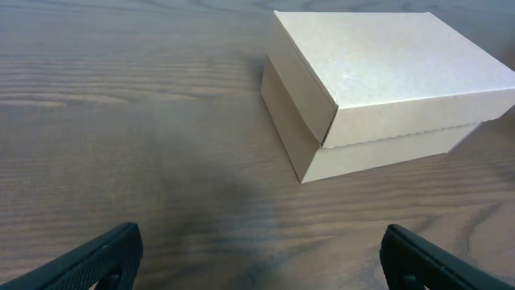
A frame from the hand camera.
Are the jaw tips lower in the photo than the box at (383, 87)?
Yes.
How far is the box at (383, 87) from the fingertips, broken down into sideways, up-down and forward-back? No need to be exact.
9 cm to the right, 3 cm up, 12 cm forward.
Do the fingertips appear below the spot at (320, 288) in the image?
No.
